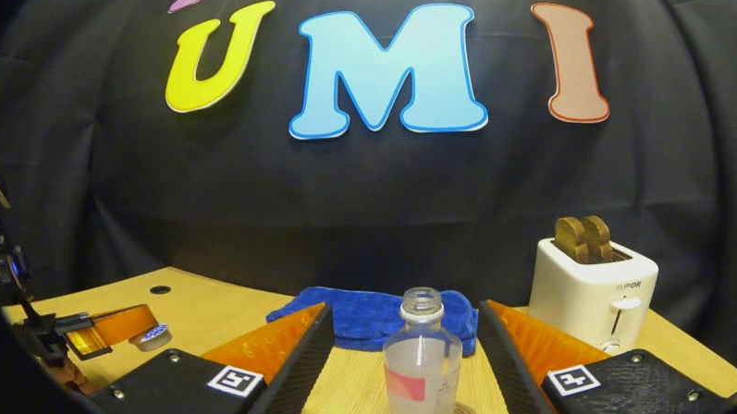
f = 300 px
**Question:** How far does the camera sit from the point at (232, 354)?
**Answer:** About 92 mm.

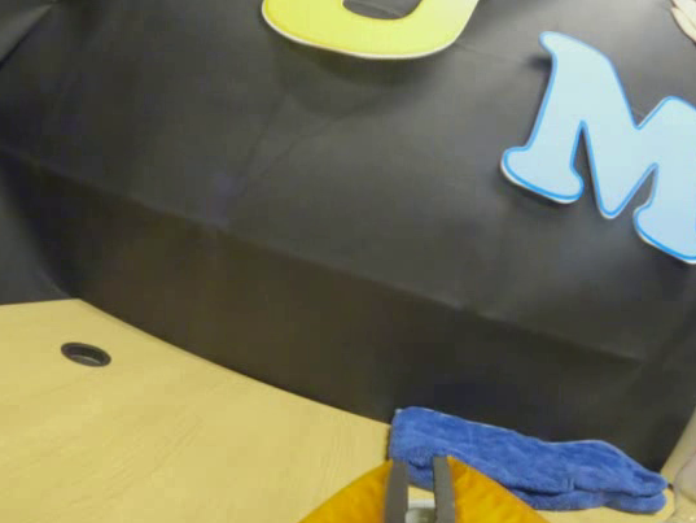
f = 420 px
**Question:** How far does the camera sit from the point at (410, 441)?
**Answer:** About 381 mm.

